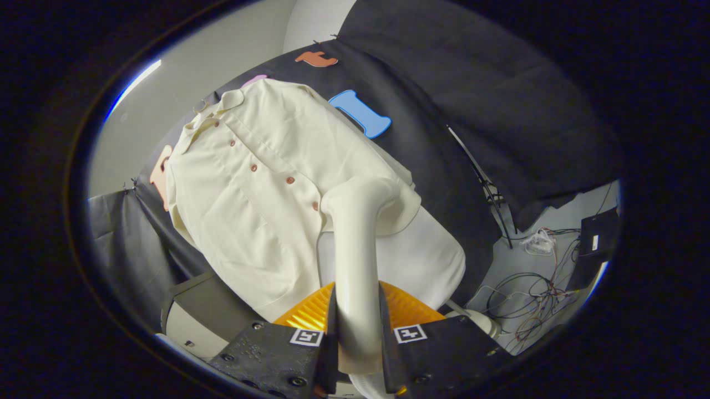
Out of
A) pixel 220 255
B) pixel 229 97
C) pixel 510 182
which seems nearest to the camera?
pixel 220 255

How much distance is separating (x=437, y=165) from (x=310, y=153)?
1.972 ft

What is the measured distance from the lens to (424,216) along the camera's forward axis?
0.952ft

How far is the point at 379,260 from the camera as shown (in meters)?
0.27

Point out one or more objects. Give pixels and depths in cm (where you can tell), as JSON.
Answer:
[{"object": "black box", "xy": [596, 235]}, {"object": "cream short-sleeved shirt", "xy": [260, 188], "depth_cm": 28.1}, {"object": "cream garment steamer", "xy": [355, 244]}]

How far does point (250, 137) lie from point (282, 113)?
0.09 m

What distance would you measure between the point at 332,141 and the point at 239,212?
8.77 inches

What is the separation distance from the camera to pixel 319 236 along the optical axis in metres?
0.28

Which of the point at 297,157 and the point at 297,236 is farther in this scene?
the point at 297,157

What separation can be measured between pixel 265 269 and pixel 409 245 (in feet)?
0.80

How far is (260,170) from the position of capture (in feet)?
0.94

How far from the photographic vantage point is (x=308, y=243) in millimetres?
269

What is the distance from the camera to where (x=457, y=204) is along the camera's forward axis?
2.472 ft

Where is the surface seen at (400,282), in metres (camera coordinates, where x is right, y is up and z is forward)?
(0.067, -0.140, 0.266)

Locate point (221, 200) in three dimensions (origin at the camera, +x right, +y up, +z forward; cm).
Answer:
(-26.1, 1.3, 27.2)

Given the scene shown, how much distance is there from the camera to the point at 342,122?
1.022 feet

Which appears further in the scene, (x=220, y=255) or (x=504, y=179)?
(x=504, y=179)

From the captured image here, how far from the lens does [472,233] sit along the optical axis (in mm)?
787
